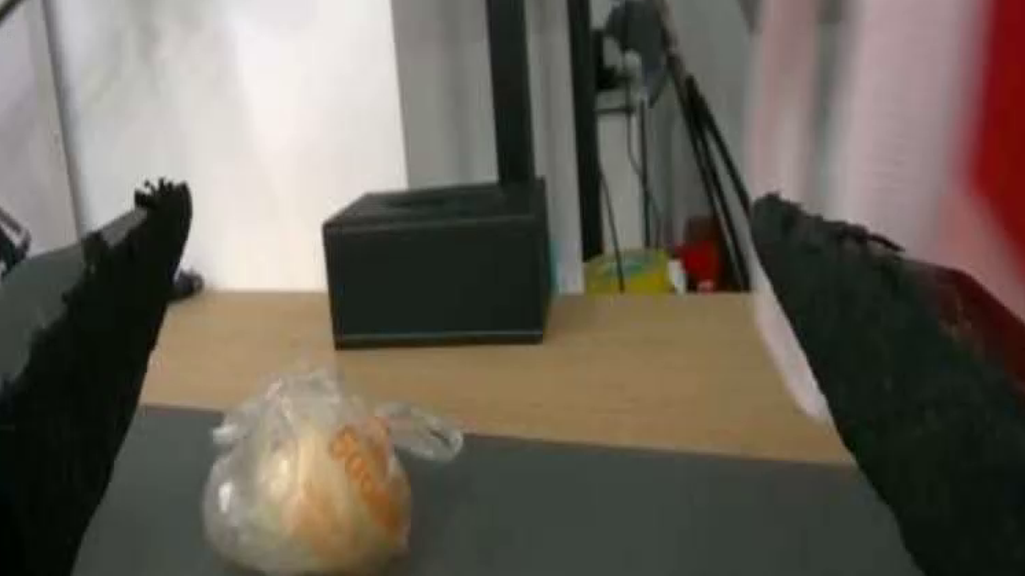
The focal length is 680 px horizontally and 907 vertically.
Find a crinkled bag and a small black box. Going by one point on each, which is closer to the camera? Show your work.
Crinkled bag: at (308, 494), depth ≈ 32.7 cm
Small black box: at (444, 264), depth ≈ 59.6 cm
Comparison: 32.7 < 59.6
Answer: crinkled bag
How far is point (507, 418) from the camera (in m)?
0.477
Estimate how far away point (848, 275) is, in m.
0.096
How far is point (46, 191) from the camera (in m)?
0.986
